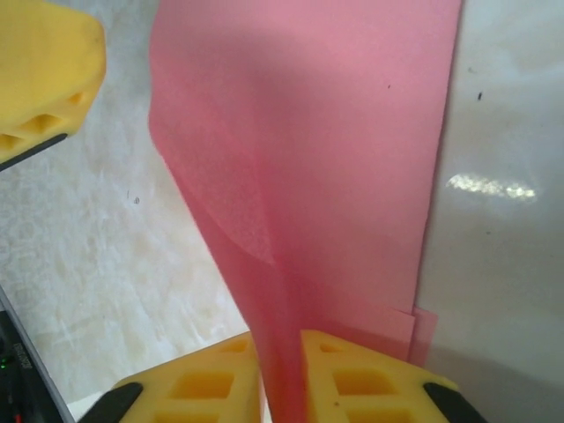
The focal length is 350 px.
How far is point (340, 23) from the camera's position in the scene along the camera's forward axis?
0.090 m

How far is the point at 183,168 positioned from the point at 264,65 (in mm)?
51

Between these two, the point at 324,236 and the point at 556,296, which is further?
the point at 324,236

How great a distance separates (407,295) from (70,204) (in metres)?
0.229

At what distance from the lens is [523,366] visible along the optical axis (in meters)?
0.068

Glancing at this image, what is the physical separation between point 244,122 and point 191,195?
36 millimetres

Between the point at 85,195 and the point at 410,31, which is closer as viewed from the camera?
the point at 410,31

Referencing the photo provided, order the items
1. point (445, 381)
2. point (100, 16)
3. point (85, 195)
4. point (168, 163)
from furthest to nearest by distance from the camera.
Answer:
1. point (85, 195)
2. point (100, 16)
3. point (168, 163)
4. point (445, 381)

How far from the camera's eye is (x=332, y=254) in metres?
0.094

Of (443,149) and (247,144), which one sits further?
(247,144)

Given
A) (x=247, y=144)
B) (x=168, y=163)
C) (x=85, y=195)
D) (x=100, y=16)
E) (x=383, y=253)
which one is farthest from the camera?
(x=85, y=195)

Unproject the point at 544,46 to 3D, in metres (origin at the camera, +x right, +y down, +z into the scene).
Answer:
(0.049, -0.032, 0.065)

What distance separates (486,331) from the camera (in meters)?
0.072

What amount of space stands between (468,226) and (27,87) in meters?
0.106

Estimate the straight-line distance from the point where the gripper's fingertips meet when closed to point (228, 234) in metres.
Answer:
0.043

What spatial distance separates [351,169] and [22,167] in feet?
1.104

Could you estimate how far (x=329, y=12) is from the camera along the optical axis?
3.63 inches

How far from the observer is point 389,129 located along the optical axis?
8.3 cm

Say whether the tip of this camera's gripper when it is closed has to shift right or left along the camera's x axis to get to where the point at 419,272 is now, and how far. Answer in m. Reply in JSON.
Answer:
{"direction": "right", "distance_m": 0.031}

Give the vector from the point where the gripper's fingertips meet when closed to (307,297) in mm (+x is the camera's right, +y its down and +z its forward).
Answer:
(7, -12, 5)

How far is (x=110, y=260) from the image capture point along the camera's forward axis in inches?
7.58

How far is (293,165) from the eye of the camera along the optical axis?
0.331 ft

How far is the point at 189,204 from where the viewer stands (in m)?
0.132

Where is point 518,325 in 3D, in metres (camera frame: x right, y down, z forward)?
(0.047, 0.022, 0.068)

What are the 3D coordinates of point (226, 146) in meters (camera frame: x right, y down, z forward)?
(-0.019, -0.024, 0.120)

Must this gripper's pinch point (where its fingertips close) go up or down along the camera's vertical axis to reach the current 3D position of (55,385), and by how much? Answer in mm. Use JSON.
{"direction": "down", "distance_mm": 98}

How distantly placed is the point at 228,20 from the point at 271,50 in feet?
0.082
